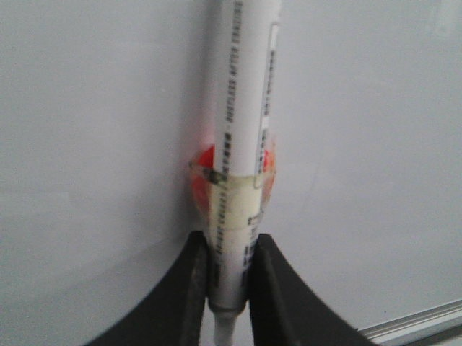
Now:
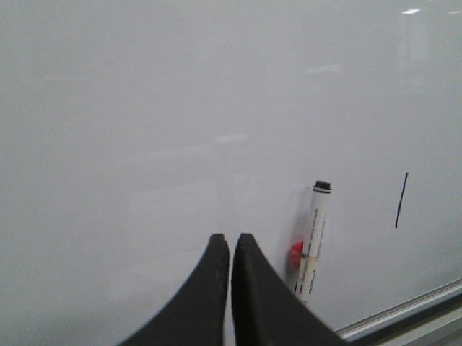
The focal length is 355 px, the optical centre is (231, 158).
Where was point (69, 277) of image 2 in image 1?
out of view
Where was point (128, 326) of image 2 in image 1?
out of view
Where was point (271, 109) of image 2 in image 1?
out of view
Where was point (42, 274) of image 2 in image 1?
out of view
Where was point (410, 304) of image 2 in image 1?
[437, 313]
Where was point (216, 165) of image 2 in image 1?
out of view
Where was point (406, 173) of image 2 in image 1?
out of view
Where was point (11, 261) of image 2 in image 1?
out of view
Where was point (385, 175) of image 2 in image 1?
out of view
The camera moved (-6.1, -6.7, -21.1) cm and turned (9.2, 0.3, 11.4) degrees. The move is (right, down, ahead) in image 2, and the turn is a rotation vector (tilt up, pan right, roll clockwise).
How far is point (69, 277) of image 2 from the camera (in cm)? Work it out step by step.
In image 1: out of view, so can't triangulate
Depth ≈ 26.2 cm
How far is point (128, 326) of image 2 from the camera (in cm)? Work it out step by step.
In image 1: out of view, so can't triangulate
Depth ≈ 29.0 cm
